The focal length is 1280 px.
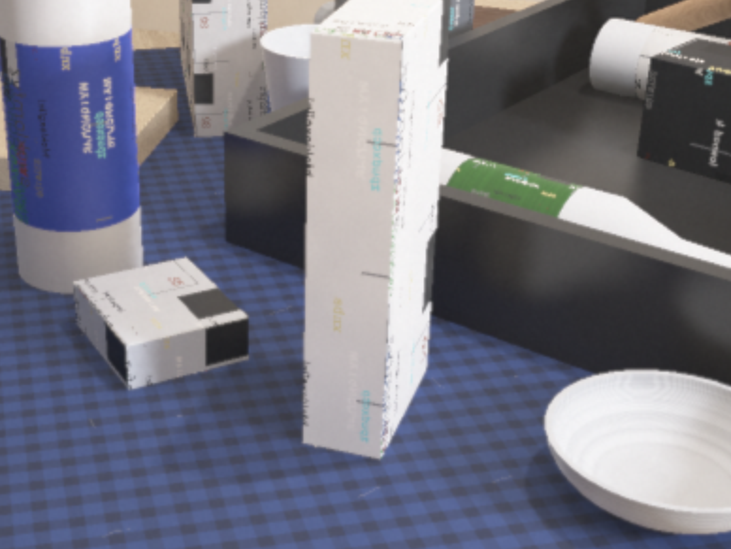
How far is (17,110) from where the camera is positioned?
2.322 ft

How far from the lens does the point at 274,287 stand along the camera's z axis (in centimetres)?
76.7

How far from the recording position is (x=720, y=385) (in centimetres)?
62.7

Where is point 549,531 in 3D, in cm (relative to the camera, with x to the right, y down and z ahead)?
(8.0, 11.2, 56.9)

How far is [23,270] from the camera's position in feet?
2.496

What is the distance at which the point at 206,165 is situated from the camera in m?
0.940

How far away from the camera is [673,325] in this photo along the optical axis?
65.4cm

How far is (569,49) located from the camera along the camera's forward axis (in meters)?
1.127

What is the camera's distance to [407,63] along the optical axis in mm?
537

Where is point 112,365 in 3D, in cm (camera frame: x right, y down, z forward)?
(-13.5, 4.8, 67.4)

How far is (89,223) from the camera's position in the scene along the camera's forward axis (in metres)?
0.734

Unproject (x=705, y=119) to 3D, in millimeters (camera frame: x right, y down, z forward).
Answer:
(238, -109, 926)
